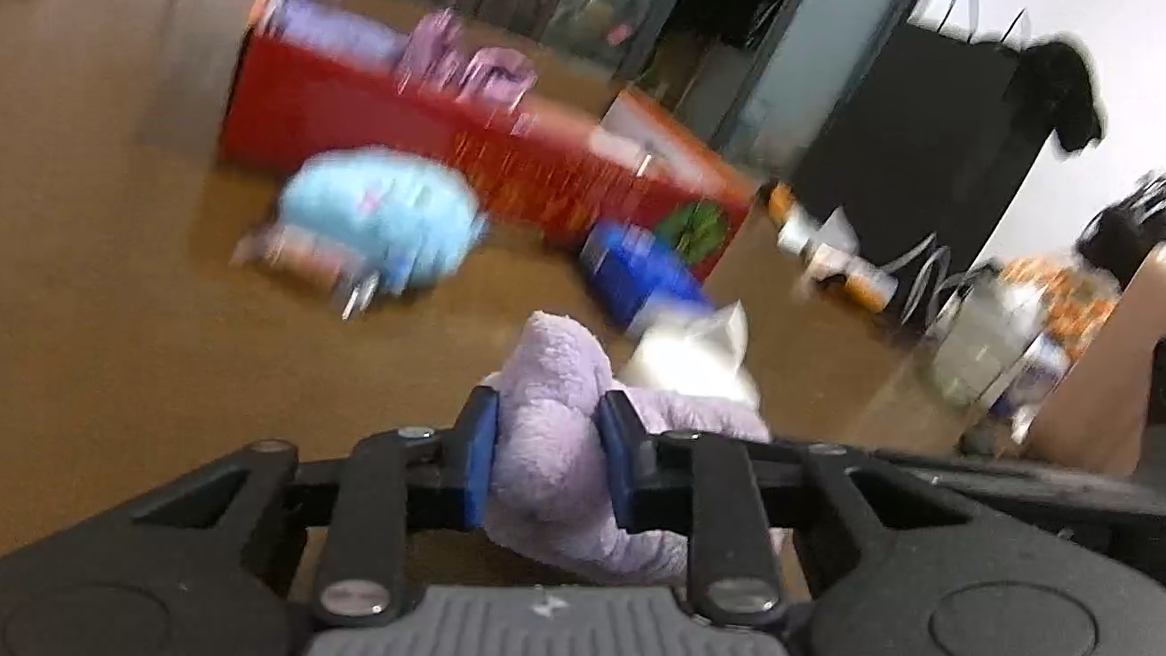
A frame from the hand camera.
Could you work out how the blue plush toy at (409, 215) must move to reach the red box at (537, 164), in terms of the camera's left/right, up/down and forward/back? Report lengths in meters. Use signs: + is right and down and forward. [0.051, -0.031, 0.087]
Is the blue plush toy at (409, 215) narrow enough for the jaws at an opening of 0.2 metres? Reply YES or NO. YES
